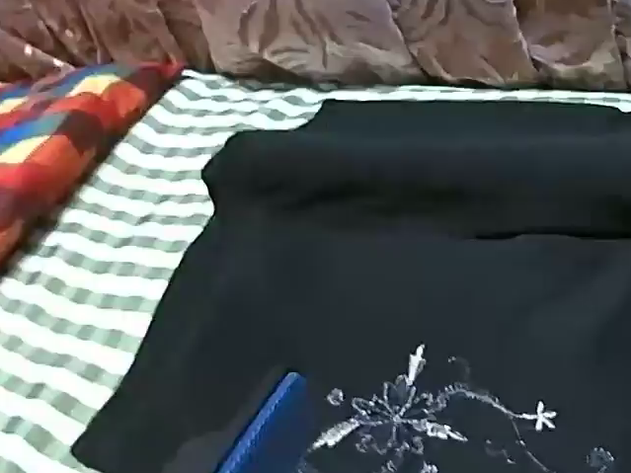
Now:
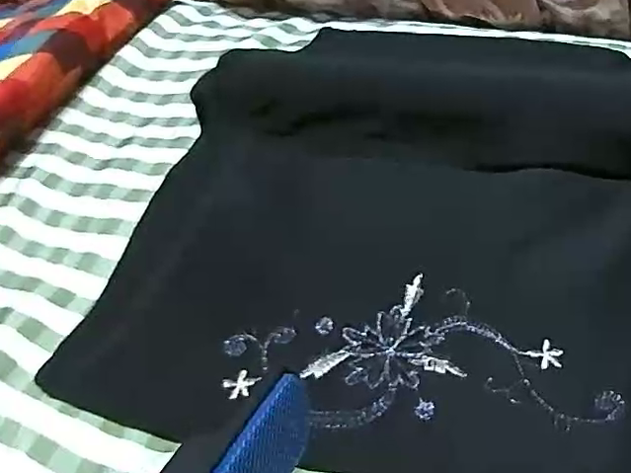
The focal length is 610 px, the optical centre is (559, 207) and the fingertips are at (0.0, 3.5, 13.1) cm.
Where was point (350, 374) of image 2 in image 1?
[360, 441]
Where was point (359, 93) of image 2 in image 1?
[362, 171]
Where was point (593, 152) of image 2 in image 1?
[586, 213]
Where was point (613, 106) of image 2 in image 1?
[605, 164]
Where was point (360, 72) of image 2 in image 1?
[362, 149]
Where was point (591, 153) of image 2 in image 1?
[584, 214]
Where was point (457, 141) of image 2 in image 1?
[456, 211]
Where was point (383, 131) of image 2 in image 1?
[385, 206]
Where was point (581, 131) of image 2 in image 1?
[574, 193]
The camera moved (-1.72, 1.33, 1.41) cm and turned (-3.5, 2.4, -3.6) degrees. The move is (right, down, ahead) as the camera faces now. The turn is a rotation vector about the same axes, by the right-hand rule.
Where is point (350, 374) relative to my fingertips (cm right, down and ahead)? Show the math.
In image 1: (360, 441)
Lens distortion: too large to triangulate
Depth by eye ≈ 21.3 cm
Right of the camera ≈ -7.9 cm
Down from the camera ≈ 6.3 cm
From the fingertips = (right, down, depth) − fingertips = (-7.9, 6.3, 21.3) − (0.0, 3.5, 13.1) = (-7.9, 2.8, 8.2) cm
Between the fingers? no
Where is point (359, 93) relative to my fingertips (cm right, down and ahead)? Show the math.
In image 1: (362, 171)
Lens distortion: too large to triangulate
Depth by eye ≈ 32.0 cm
Right of the camera ≈ -11.0 cm
Down from the camera ≈ -6.3 cm
From the fingertips = (right, down, depth) − fingertips = (-11.0, -6.3, 32.0) − (0.0, 3.5, 13.1) = (-11.0, -9.8, 18.9) cm
Between the fingers? no
